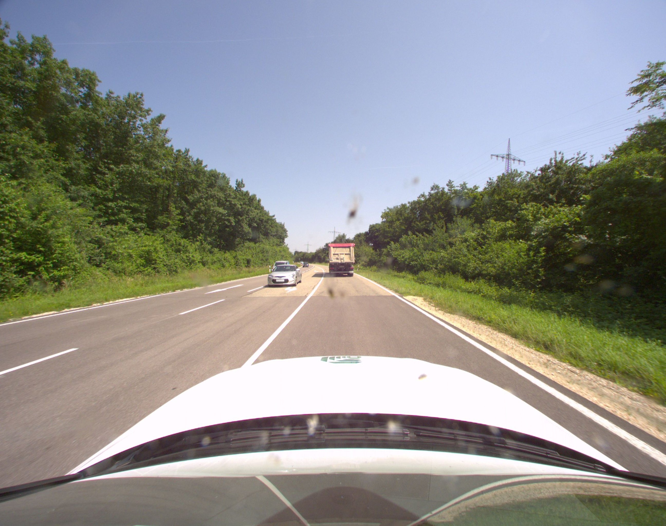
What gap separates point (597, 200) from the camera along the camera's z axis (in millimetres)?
8295

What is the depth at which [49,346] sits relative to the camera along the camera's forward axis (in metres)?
4.75

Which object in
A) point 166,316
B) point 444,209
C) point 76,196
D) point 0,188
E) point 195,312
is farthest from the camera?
point 444,209

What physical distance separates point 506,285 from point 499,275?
153 cm

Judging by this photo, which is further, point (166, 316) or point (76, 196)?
point (76, 196)

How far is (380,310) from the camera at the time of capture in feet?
25.5

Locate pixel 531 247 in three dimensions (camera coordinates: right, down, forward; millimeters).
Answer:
(9713, -700, 12490)

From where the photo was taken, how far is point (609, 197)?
26.4ft

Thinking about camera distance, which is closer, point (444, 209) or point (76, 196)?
point (76, 196)

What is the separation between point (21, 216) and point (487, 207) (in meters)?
39.1

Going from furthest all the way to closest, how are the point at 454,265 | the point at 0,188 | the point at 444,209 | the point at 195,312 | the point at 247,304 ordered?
1. the point at 444,209
2. the point at 454,265
3. the point at 0,188
4. the point at 247,304
5. the point at 195,312

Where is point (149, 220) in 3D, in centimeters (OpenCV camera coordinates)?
(-2919, -631, 3867)

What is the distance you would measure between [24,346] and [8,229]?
31.3 ft

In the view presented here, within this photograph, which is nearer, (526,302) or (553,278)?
(526,302)

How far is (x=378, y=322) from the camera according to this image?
247 inches

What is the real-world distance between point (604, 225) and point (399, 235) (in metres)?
34.0

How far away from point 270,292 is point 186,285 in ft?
22.3

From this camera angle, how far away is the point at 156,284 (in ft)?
52.2

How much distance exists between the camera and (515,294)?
9407mm

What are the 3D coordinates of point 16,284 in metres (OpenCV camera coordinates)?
(-13.25, 0.93, 10.28)

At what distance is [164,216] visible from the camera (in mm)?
43668

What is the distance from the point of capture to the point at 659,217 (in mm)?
7401

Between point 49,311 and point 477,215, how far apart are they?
115ft
